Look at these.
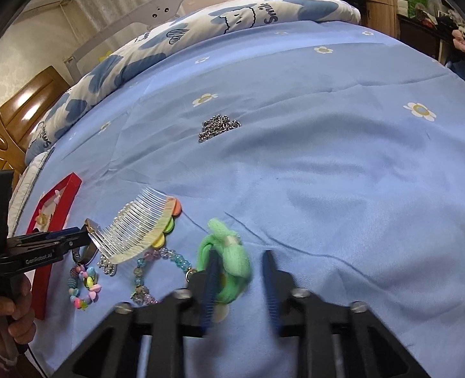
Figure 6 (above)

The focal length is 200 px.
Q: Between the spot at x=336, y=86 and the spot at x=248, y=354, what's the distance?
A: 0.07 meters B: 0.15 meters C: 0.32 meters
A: C
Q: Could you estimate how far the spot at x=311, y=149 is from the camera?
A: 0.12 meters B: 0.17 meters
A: B
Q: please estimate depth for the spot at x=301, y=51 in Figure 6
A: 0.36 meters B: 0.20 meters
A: A
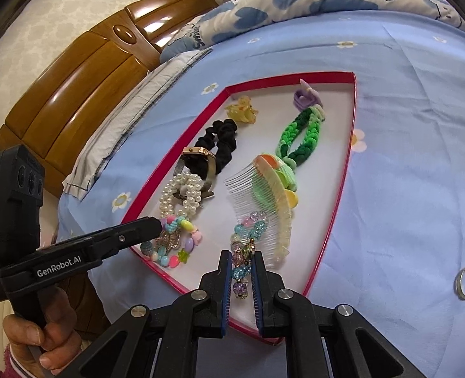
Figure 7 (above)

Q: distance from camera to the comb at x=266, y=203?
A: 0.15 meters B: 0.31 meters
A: A
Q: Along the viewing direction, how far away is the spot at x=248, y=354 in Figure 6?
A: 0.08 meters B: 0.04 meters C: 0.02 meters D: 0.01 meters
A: A
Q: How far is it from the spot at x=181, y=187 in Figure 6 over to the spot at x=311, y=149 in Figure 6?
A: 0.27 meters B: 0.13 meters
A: B
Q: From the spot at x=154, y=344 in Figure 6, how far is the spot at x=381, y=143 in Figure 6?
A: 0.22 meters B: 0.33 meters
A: A
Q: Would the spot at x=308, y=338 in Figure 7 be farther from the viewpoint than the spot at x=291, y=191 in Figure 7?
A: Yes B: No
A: B
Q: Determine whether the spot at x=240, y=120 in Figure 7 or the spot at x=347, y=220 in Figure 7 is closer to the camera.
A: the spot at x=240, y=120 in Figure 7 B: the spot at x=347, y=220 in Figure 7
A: B
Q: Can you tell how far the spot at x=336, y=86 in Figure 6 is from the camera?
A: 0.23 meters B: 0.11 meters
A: A
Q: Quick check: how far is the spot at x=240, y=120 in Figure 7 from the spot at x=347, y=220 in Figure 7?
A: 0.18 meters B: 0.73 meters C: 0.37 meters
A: A
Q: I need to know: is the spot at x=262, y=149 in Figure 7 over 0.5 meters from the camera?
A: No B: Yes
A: A
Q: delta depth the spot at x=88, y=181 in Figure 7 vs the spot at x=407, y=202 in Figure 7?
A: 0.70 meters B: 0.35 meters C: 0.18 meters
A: B
